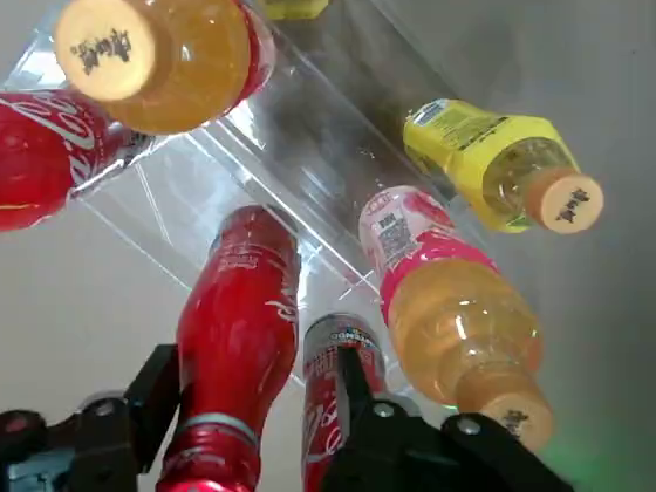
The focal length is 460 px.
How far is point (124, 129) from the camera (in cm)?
22.7
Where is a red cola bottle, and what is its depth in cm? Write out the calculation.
Pixel: (238, 321)
Endpoints: (178, 345), (293, 360)
Apparent size = sqrt((293 - 178)^2 + (360 - 345)^2) = 116 px
True size: about 4.2 cm
Distance = focal length * true size / apparent size = 460 * 4.2 / 116 = 16.7 cm
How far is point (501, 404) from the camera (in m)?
0.158
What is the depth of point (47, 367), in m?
0.519
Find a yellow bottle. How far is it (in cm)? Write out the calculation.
Pixel: (511, 164)
Endpoints: (471, 203), (545, 119)
Apparent size = sqrt((545 - 471)^2 + (203 - 119)^2) = 112 px
True size: about 6.0 cm
Distance = focal length * true size / apparent size = 460 * 6.0 / 112 = 24.6 cm
